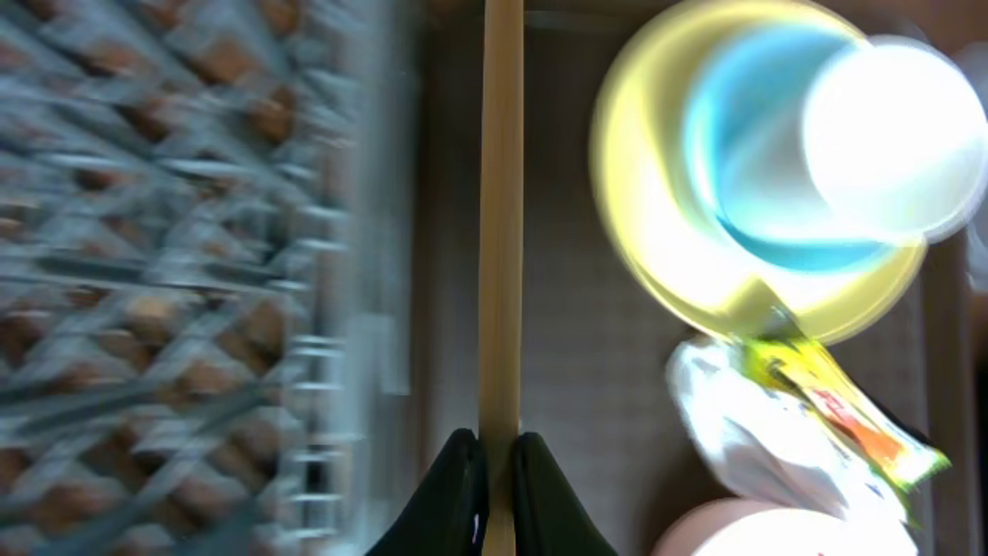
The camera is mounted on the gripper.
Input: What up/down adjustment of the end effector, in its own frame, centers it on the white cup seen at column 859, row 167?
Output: Nudge it 28 mm up.
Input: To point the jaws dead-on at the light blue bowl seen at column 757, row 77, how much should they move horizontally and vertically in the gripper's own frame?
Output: Shift it 124 mm to the right and 54 mm up.
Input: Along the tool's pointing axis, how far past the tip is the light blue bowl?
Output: I'd say 185 mm.
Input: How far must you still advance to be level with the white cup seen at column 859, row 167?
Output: Approx. 113 mm.
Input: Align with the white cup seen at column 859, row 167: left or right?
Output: Confirmed: right.
